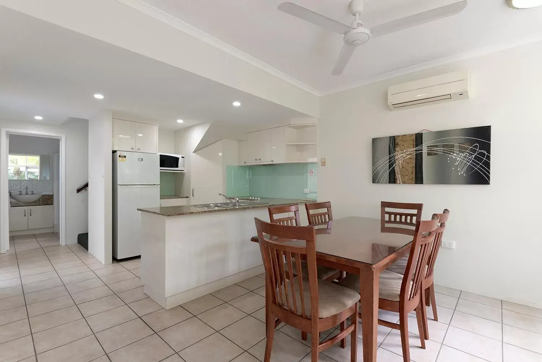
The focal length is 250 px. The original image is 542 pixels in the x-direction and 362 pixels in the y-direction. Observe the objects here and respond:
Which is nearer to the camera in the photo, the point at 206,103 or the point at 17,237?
the point at 206,103

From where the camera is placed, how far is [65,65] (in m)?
2.16

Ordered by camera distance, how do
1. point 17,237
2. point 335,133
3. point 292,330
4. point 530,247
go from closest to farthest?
point 292,330 < point 530,247 < point 335,133 < point 17,237

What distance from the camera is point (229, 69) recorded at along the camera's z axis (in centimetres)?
262

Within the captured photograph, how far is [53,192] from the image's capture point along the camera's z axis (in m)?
6.15

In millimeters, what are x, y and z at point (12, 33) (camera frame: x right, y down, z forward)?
(-1735, -988, 1704)

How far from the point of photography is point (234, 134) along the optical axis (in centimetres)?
483

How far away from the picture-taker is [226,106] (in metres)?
3.32

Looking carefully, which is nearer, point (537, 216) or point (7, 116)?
point (537, 216)

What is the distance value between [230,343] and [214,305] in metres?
0.64

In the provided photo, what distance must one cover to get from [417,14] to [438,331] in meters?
2.34

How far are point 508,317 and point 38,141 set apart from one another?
8.73 m

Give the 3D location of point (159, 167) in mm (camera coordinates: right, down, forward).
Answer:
(-1782, -213, 4051)

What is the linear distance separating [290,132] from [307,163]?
0.58 meters

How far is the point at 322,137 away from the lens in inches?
155

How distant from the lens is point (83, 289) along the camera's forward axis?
2764 millimetres

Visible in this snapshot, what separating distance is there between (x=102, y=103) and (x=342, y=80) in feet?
10.3

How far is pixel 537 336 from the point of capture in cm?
195

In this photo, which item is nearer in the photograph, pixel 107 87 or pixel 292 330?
pixel 292 330

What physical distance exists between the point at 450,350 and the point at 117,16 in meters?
3.37

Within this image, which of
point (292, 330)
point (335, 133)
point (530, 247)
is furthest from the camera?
point (335, 133)

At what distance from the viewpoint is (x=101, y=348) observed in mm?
1791

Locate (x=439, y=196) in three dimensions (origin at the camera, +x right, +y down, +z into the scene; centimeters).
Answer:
(191, 17, 288)
